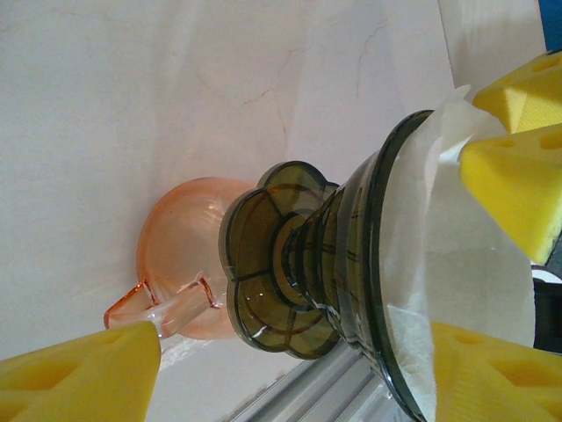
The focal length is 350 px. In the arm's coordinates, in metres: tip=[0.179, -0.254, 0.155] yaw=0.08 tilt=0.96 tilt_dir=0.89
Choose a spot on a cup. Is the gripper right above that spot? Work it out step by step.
Cup: pixel (176, 246)
Going straight down, the gripper lands at: (166, 317)
Offset right in the image ≈ 0.033 m
Offset up in the image ≈ 0.035 m
Image right, in the arm's axes = (cos(yaw), sin(yaw)) = (cos(0.08), sin(0.08)) = (0.997, 0.080)
Image up, in the arm's axes = (-sin(yaw), cos(yaw)) = (-0.080, 0.997)
Move = offset right × image right + offset up × image up = 0.033 × (0.997, 0.080) + 0.035 × (-0.080, 0.997) = (0.030, 0.038) m
Goal = tip + move = (0.179, -0.254) + (0.030, 0.038) = (0.209, -0.216) m
Length of the move = √(0.030² + 0.038²) = 0.048 m
Lined up (within 0.02 m)? 0.048 ≥ 0.02, so no
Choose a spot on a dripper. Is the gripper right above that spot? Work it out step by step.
Dripper: pixel (342, 255)
Going straight down, the gripper lands at: (166, 317)
Offset right in the image ≈ 0.018 m
Offset up in the image ≈ 0.023 m
Image right, in the arm's axes = (cos(yaw), sin(yaw)) = (cos(0.08), sin(0.08)) = (0.997, 0.080)
Image up, in the arm's axes = (-sin(yaw), cos(yaw)) = (-0.080, 0.997)
Move = offset right × image right + offset up × image up = 0.018 × (0.997, 0.080) + 0.023 × (-0.080, 0.997) = (0.016, 0.024) m
Goal = tip + move = (0.179, -0.254) + (0.016, 0.024) = (0.195, -0.230) m
Length of the move = √(0.016² + 0.024²) = 0.029 m
Lined up (within 0.02 m)? 0.029 ≥ 0.02, so no
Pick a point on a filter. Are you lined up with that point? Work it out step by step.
Filter: pixel (439, 255)
Going straight down, the gripper lands at: (166, 317)
Offset right in the image ≈ 0.043 m
Offset up in the image ≈ 0.023 m
Image right, in the arm's axes = (cos(yaw), sin(yaw)) = (cos(0.08), sin(0.08)) = (0.997, 0.080)
Image up, in the arm's axes = (-sin(yaw), cos(yaw)) = (-0.080, 0.997)
Move = offset right × image right + offset up × image up = 0.043 × (0.997, 0.080) + 0.023 × (-0.080, 0.997) = (0.041, 0.026) m
Goal = tip + move = (0.179, -0.254) + (0.041, 0.026) = (0.220, -0.228) m
Length of the move = √(0.041² + 0.026²) = 0.049 m
Lined up (within 0.02 m)? 0.049 ≥ 0.02, so no
